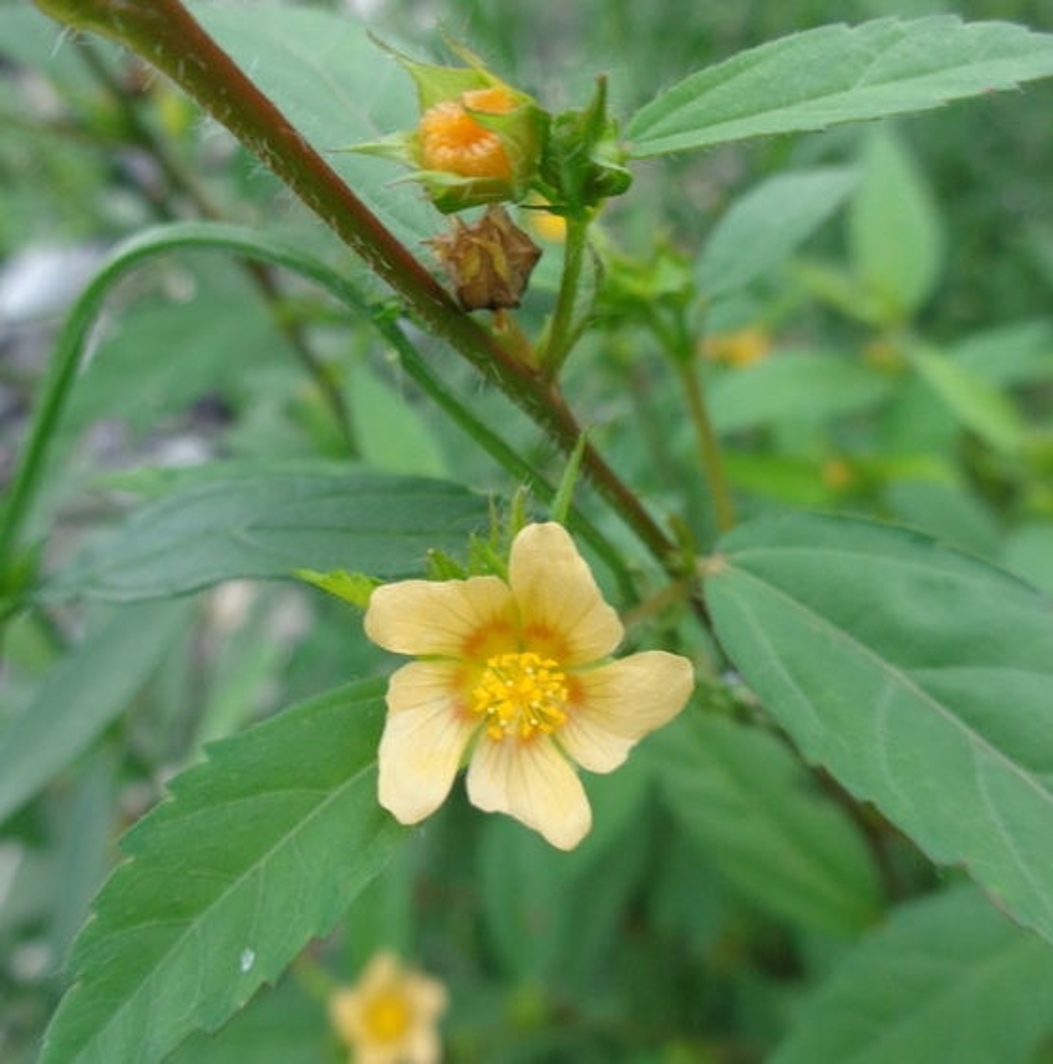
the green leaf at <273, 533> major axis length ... 1 in
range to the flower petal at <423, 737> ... 4 in
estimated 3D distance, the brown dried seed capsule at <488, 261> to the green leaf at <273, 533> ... 1 in
